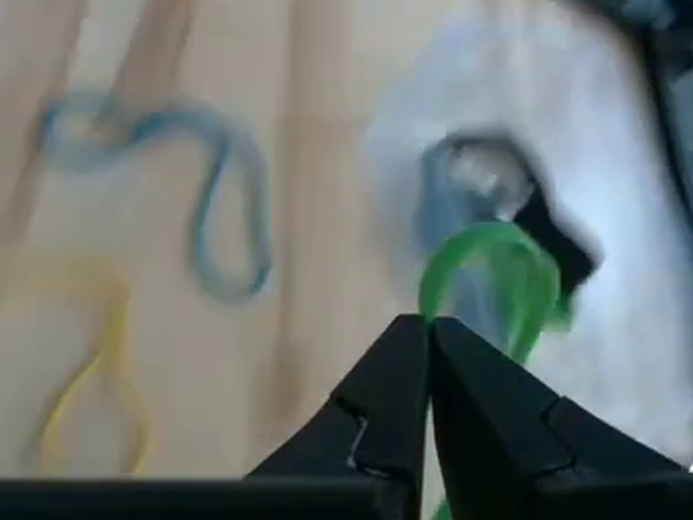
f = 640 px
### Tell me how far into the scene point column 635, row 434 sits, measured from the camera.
14.9 inches

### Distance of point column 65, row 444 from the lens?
8.2 inches

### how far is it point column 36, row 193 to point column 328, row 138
5.4 inches

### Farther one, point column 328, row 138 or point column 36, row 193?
point column 328, row 138

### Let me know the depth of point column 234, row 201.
10.8 inches

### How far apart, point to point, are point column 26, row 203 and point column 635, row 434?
13.6 inches

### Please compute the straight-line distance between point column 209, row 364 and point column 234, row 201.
2.8 inches

